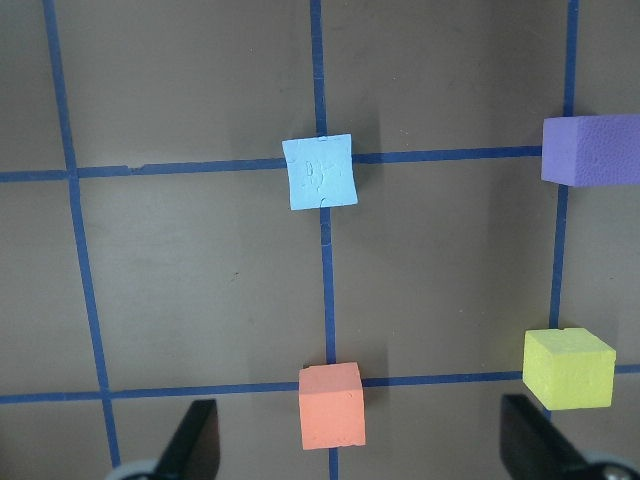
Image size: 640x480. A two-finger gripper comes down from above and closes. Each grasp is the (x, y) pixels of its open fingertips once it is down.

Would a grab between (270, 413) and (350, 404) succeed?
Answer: No

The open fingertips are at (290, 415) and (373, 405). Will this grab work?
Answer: Yes

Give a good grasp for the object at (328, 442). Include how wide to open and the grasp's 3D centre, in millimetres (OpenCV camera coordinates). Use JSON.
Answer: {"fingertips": [[291, 405], [371, 400]], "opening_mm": 81, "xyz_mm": [9, 164, 470]}

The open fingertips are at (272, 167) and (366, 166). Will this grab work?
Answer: Yes

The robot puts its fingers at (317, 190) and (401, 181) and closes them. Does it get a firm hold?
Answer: No

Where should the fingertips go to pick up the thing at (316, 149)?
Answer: [[278, 175], [361, 165]]

